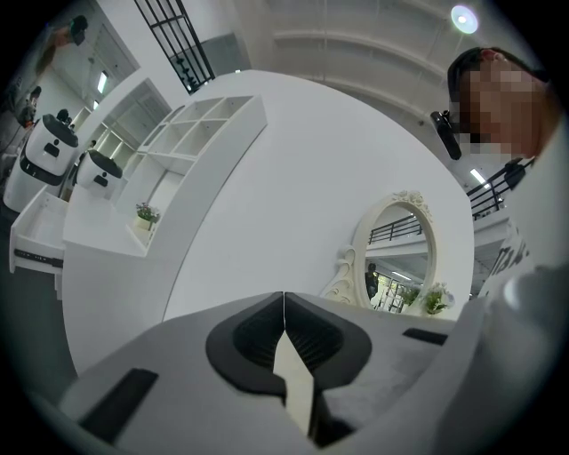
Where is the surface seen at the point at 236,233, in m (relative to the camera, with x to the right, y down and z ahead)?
(-0.244, 0.037, 0.679)

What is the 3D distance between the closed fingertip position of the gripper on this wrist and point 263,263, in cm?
53.5

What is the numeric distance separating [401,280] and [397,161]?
0.764m

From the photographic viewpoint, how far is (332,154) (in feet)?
2.478

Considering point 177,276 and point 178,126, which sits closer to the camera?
point 177,276

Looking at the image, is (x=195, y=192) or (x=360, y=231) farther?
(x=195, y=192)

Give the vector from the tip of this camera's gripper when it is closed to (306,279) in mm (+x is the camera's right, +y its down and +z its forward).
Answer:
(94, 187, 467)

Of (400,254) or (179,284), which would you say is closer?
(400,254)

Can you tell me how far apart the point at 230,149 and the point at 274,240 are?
0.591 metres

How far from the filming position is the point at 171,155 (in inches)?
23.58

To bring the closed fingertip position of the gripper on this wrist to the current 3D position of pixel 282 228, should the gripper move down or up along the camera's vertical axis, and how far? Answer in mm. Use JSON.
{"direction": "up", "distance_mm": 40}

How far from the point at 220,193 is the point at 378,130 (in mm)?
1267

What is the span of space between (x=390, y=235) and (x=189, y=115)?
1.627m

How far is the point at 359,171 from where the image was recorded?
2.304ft

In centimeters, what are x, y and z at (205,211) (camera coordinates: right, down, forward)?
(-45.8, -8.4, 72.5)

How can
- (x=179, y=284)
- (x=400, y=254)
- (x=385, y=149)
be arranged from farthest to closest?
1. (x=385, y=149)
2. (x=179, y=284)
3. (x=400, y=254)

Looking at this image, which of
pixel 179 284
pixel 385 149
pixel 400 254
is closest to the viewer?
pixel 400 254

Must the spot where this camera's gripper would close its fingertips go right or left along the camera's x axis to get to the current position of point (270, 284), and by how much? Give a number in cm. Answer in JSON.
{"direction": "left", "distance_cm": 6.8}

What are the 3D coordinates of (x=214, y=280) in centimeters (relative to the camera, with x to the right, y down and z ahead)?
(-35.6, 28.1, 62.3)

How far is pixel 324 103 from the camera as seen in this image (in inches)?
37.12

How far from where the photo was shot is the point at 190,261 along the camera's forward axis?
26.19 inches

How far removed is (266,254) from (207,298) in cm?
39.7

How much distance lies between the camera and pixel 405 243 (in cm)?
53.8

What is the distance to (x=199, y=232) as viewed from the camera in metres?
0.707

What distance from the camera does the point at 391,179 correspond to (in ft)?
2.190

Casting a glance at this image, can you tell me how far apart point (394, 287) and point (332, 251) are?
357mm

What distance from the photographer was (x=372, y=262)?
20.66 inches
